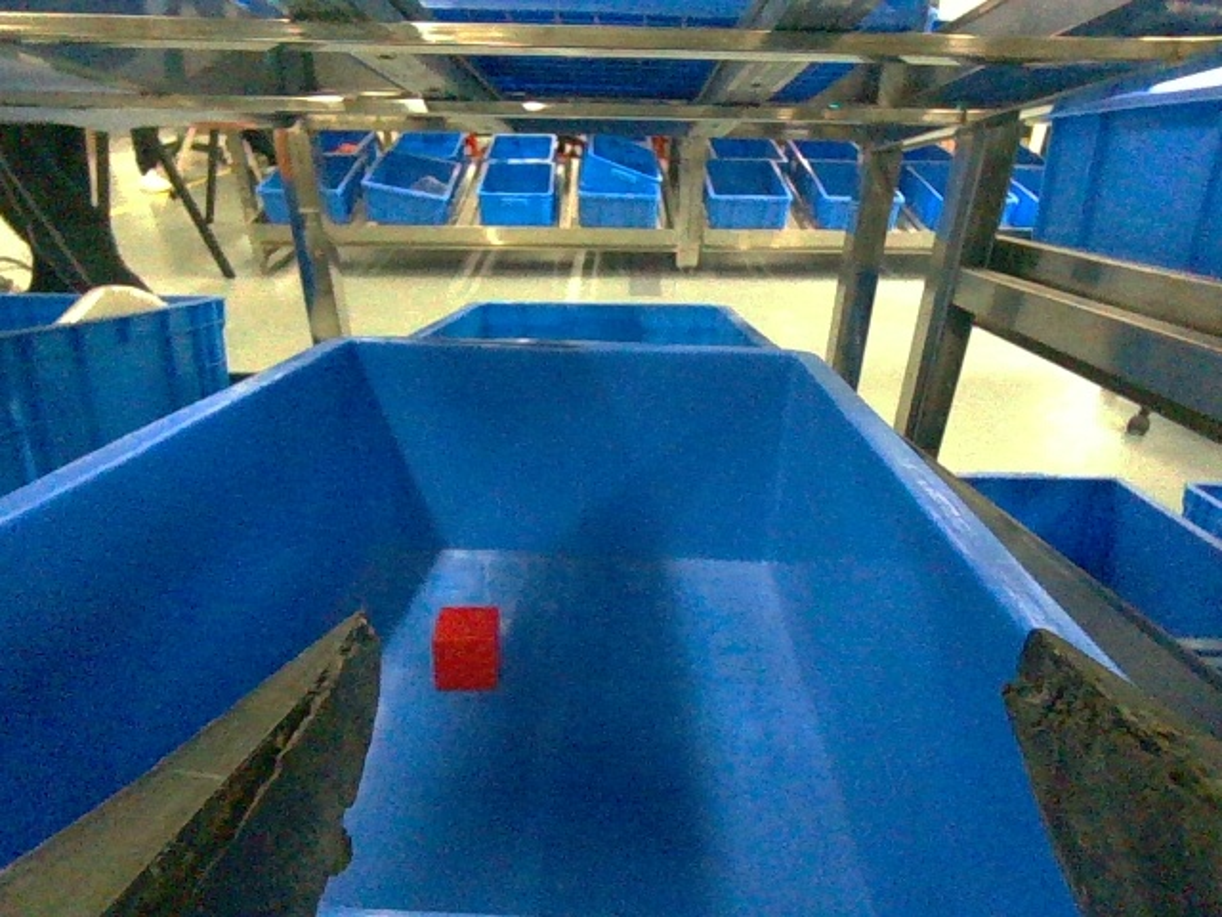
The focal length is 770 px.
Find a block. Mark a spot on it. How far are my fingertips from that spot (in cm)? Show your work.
Where the fingertips would meet: pixel (695, 646), depth ≈ 10.1 cm
Block: pixel (468, 648), depth ≈ 43.6 cm
Ahead = object depth - fingertip depth = 43.6 - 10.1 = 33.5 cm
Right of the fingertips ≈ -10.0 cm
Down from the fingertips ≈ 7.7 cm
Straight-line distance = sqrt(ahead^2 + right^2 + down^2) = sqrt(33.5^2 + (-10.0)^2 + 7.7^2) = 35.8 cm
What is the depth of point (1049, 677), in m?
0.091
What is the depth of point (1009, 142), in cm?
82.2
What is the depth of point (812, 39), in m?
0.378
